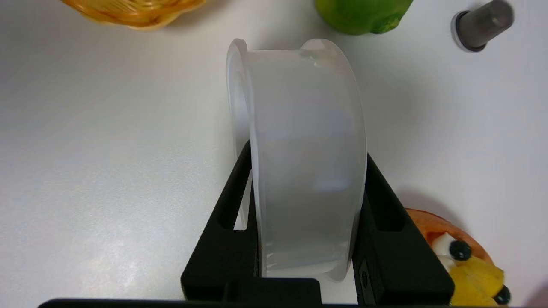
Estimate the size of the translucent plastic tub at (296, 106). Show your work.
Physical size ≈ 7.8 cm
Opposite edges: (289, 50), (316, 274)
Apparent size = √((316 - 289)² + (274 - 50)²) = 226 px
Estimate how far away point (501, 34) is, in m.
0.241
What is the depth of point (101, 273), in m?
0.174
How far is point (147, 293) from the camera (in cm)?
17.9
